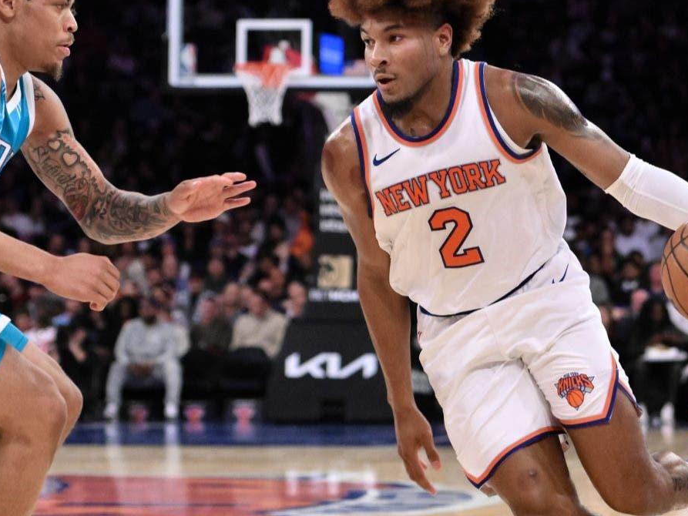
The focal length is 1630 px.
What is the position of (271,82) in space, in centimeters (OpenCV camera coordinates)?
(-63, -153, 1428)

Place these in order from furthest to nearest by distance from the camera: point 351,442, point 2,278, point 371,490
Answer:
1. point 2,278
2. point 351,442
3. point 371,490

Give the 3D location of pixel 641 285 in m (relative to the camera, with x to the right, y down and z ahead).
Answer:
(2.84, 0.26, 15.82)

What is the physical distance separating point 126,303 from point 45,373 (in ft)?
39.3

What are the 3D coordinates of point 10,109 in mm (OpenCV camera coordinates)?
(-923, -411, 4476)

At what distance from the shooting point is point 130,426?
1529cm

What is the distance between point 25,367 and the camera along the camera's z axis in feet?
13.9

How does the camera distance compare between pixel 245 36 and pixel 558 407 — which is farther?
pixel 245 36

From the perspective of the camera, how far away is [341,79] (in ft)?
47.2

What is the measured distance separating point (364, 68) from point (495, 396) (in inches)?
412

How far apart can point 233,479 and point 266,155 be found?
40.2 ft

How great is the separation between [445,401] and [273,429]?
403 inches

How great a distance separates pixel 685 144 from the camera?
21844 millimetres

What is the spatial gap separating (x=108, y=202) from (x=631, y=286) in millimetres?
11576

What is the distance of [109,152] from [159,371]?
6804 millimetres

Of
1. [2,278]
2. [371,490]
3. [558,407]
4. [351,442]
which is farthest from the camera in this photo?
[2,278]

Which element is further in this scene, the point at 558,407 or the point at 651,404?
the point at 651,404

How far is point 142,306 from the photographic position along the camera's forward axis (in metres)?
16.1

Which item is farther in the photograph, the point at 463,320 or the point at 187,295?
the point at 187,295

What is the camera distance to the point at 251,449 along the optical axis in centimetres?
1259

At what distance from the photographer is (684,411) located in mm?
15438

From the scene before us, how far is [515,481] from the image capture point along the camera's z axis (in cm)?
443

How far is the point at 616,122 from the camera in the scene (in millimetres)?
22551
